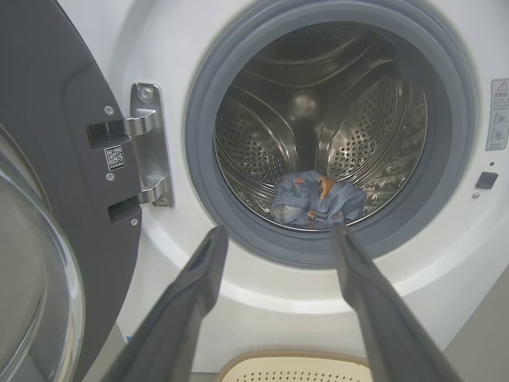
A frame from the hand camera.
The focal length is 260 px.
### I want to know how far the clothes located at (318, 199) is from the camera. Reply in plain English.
In this image, the depth of the clothes located at (318, 199) is roughly 42.5 centimetres.

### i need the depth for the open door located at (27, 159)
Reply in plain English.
From the viewpoint of this photo, the open door located at (27, 159) is 15.6 centimetres away.

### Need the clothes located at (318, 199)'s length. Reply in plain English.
Physically, the clothes located at (318, 199) is about 15.5 centimetres in length.

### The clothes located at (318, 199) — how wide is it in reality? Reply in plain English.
The clothes located at (318, 199) measures 9.1 centimetres across.

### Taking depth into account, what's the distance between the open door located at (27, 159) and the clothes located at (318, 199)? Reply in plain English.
The vector from the open door located at (27, 159) to the clothes located at (318, 199) has a length of 34.7 centimetres.

